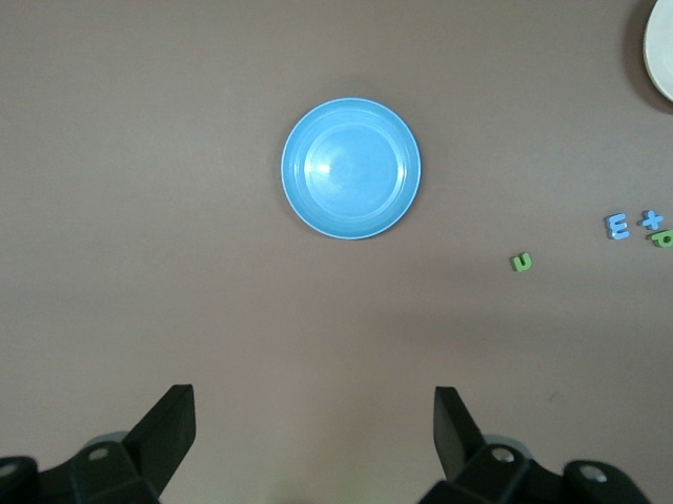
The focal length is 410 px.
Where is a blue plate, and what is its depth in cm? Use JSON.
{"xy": [351, 158], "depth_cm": 59.7}
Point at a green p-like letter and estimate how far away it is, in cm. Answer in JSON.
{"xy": [522, 261], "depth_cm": 61.2}
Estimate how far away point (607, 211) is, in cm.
60.3
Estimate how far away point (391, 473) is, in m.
0.665
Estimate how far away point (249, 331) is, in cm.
64.0
